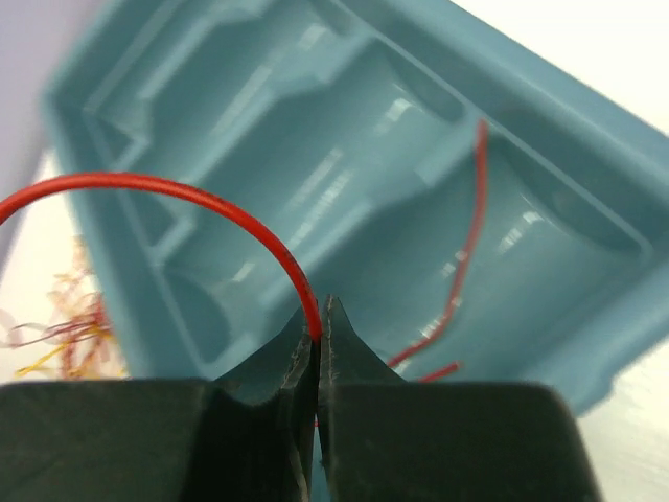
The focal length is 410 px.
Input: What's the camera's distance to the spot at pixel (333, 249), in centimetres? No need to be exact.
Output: 24
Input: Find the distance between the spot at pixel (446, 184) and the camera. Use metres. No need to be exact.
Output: 0.24
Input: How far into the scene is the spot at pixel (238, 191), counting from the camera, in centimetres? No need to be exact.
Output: 32
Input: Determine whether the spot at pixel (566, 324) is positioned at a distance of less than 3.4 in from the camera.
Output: No.
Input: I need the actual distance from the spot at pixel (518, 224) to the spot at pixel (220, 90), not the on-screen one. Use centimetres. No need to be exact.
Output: 29
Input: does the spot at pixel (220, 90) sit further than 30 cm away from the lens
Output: Yes.
